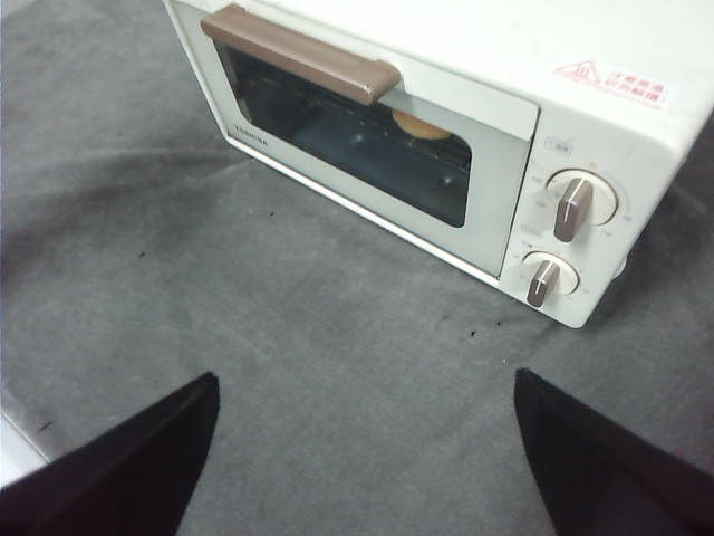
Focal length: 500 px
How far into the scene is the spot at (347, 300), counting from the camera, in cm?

Roughly 42.2 centimeters.

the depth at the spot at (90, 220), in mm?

Looks like 496 millimeters.

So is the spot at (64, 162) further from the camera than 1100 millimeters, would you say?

no

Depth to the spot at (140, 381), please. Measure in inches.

It's about 15.7 inches away.

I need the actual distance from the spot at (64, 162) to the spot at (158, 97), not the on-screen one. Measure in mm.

Straight line: 128 millimeters.

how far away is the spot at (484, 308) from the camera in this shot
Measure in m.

Depth: 0.406 meters.

